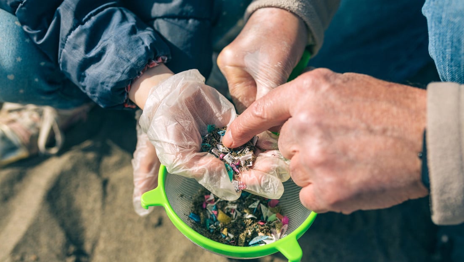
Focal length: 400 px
Input: Could you tell me how far apart the plastic debris pile seen at (x=238, y=219) and the sieve mesh screen seen at (x=191, y=189) really are? Answer in inches.
Output: About 2 inches.
Input: In this picture, how far from the camera is the sieve mesh screen? Answer in inches.
Output: The depth is 14 inches.
Input: Where along the depth axis is the plastic debris pile seen at (x=238, y=219), counting from the camera? Answer in inches.
Output: 14 inches, roughly.
Input: Is it the case that the point at (x=261, y=204) is closer to the camera than the point at (x=56, y=216)? (yes/no)
Output: Yes.
Input: Give me the depth of the transparent plastic glove seen at (x=187, y=129). Answer in inches.
Output: Its depth is about 13 inches.
Input: How far from the camera would you say the point at (x=43, y=24) is? Answer in inches.
Output: Around 14 inches.
Input: What's the range from the camera to the point at (x=112, y=92)? Answer in inches.
Output: About 14 inches.
